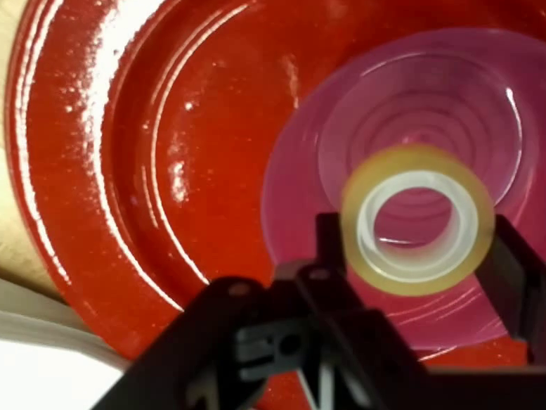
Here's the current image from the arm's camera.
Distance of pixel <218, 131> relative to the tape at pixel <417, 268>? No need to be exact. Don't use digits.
ten centimetres
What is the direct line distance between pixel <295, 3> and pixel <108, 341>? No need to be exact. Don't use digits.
seventeen centimetres
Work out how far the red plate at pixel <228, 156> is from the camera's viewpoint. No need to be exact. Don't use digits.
twenty-one centimetres
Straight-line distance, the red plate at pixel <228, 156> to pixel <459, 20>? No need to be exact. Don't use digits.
ten centimetres
